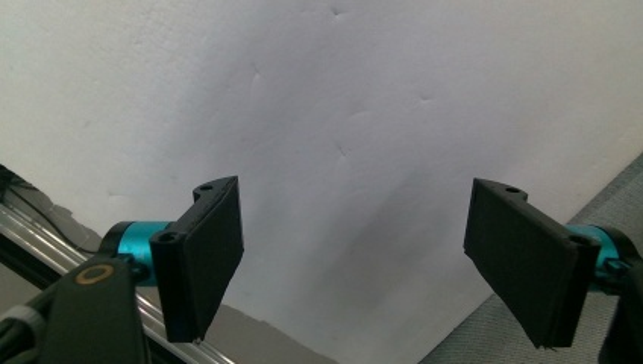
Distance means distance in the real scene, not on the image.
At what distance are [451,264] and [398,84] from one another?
3.21 inches

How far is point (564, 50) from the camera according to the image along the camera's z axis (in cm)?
11.8

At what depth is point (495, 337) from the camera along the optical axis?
150 mm

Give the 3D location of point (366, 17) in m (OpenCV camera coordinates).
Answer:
(0.017, -0.062, 0.123)

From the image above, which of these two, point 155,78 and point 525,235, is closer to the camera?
point 525,235

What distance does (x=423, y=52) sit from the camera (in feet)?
0.407

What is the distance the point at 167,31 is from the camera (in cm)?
13.2

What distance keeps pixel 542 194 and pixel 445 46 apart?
7.2 centimetres

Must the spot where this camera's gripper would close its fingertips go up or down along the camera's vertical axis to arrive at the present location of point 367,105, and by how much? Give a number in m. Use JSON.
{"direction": "up", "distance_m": 0.038}

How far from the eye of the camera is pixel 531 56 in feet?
0.393

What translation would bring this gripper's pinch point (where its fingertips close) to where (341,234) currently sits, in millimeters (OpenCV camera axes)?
(0, 16, 35)

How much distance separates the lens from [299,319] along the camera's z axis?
0.164 metres

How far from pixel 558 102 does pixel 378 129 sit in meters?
0.068

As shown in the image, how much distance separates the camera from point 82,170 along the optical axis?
6.07 inches

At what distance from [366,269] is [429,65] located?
9.1 cm

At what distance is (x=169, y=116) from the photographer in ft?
0.467

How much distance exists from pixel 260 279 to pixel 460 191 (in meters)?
0.101

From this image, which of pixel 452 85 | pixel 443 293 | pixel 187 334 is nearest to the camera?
pixel 187 334

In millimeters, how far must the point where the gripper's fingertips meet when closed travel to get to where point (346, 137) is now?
35

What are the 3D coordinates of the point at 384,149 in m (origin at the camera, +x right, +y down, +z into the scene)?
(0.026, -0.014, 0.136)

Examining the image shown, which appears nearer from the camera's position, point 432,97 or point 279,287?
point 432,97

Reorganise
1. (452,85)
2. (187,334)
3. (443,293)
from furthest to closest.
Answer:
1. (443,293)
2. (452,85)
3. (187,334)

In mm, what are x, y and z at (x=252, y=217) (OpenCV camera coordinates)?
(-32, 16, 152)

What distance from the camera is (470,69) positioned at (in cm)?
12.4

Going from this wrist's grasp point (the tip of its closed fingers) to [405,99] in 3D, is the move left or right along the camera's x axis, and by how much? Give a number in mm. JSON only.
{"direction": "right", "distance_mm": 23}

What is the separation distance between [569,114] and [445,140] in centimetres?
4.6

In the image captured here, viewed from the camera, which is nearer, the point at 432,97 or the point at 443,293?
the point at 432,97
